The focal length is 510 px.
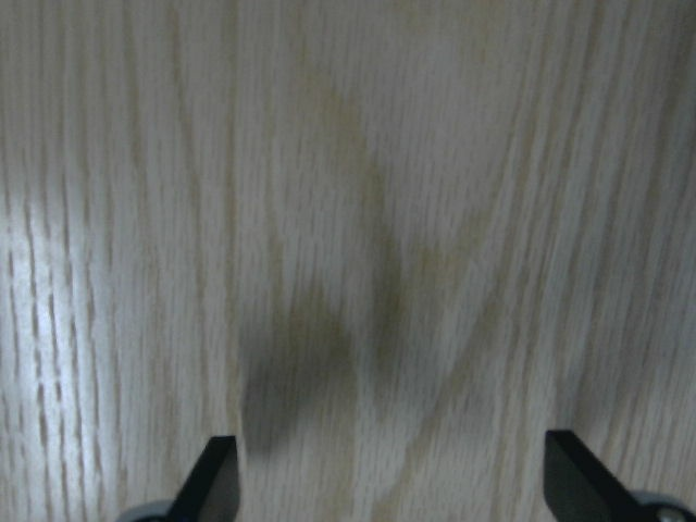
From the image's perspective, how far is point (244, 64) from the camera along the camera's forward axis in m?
0.146

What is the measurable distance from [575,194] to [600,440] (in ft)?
0.285

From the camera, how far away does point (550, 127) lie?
0.155 metres

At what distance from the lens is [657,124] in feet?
0.511

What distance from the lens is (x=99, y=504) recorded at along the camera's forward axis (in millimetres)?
170

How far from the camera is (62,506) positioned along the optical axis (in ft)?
0.557

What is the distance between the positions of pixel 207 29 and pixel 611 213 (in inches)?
5.31

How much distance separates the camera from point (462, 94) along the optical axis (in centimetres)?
15.1

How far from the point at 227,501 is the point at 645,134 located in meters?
0.163

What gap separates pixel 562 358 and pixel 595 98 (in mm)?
84

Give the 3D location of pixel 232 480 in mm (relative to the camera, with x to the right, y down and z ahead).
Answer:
(-32, 60, 139)

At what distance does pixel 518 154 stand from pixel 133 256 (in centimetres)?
12.2

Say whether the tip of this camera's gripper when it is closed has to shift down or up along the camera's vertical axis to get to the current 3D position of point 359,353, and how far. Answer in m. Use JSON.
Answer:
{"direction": "up", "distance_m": 0.028}

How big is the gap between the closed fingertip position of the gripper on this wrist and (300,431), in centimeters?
3.0

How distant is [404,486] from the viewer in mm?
175

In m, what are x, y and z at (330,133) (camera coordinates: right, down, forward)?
(-0.006, -0.039, 0.151)

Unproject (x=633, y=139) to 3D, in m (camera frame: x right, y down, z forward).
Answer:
(0.088, -0.038, 0.156)

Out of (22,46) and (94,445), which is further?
(94,445)

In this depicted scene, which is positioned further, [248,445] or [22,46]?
[248,445]

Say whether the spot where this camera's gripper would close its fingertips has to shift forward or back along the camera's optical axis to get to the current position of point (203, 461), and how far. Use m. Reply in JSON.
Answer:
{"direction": "back", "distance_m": 0.032}

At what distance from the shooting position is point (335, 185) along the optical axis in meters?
0.154

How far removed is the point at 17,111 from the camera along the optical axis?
0.477ft

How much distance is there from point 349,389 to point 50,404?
0.318 ft

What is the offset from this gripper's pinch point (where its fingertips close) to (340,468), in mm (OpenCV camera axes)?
(-15, 13, 12)
